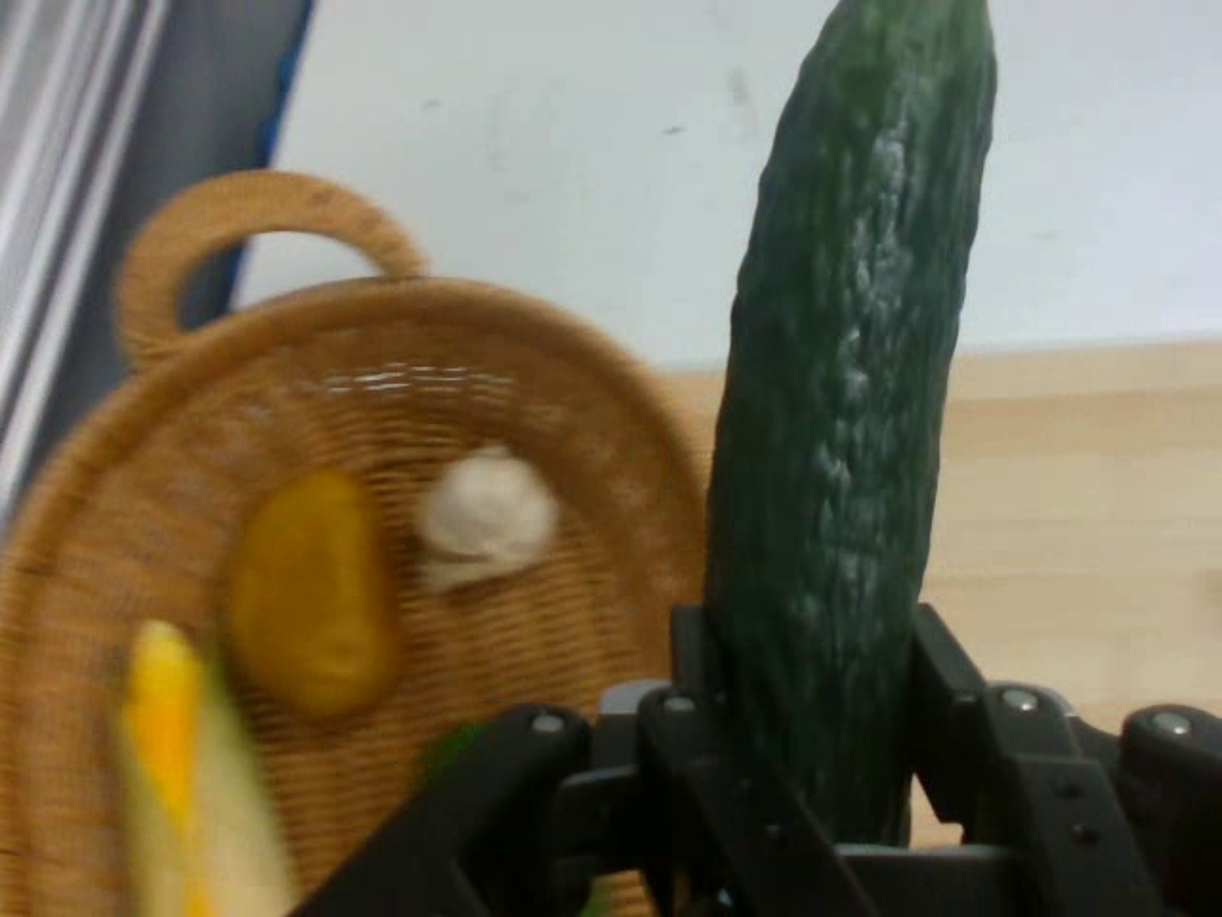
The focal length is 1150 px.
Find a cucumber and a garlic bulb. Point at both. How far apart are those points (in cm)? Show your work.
Cucumber: pixel (854, 266), depth ~ 15.2 cm
Garlic bulb: pixel (489, 516), depth ~ 42.5 cm
Difference across the image ~ 9.0 cm
Depth difference = 42.5 - 15.2 = 27.3 cm
Straight-line distance = sqrt(difference across the image**2 + depth difference**2) = sqrt(9.0**2 + 27.3**2) = 28.7 cm
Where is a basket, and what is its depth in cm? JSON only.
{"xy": [379, 377], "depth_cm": 45.9}
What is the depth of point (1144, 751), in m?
0.14
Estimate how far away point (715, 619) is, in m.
0.16
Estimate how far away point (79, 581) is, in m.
0.42
